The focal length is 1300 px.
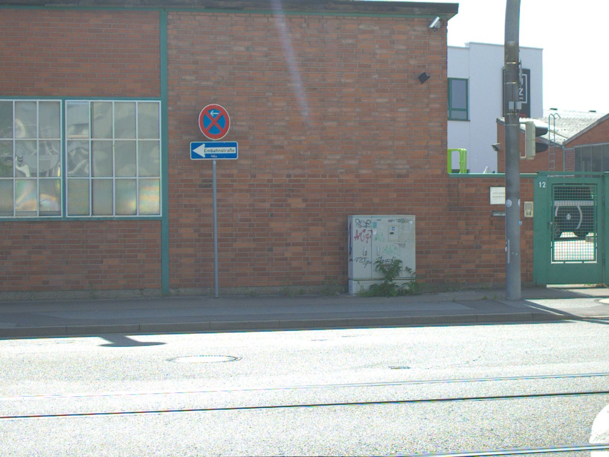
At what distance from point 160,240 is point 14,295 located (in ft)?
8.47

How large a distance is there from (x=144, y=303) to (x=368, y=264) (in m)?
3.88

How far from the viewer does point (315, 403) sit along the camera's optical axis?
33.6 ft

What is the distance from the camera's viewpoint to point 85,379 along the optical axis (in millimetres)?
12280

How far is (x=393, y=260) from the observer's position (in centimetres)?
2239

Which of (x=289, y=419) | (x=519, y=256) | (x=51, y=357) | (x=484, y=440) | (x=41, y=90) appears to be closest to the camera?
(x=484, y=440)

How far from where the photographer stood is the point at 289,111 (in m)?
22.5

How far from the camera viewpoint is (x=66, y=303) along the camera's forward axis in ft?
70.6

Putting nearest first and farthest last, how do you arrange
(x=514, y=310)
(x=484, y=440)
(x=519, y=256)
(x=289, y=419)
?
(x=484, y=440) < (x=289, y=419) < (x=514, y=310) < (x=519, y=256)

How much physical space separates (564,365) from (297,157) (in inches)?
409

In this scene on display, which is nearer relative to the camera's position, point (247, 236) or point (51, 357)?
point (51, 357)

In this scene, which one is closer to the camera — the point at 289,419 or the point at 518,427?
the point at 518,427

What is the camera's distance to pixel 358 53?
74.5 ft

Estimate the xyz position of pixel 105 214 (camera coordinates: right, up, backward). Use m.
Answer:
(-3.35, 0.23, -21.95)

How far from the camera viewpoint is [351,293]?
22686 mm

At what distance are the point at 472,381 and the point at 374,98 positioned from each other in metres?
12.0

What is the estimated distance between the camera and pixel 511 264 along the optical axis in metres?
23.2

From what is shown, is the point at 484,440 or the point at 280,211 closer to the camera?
the point at 484,440

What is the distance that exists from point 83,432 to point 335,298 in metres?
13.6

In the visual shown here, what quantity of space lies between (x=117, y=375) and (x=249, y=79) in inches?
419

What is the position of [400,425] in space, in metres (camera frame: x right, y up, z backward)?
(0.67, -1.37, -9.10)

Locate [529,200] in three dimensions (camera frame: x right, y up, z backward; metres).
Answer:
(3.73, 0.46, -21.59)

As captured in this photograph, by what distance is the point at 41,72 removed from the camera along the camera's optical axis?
21.7 meters
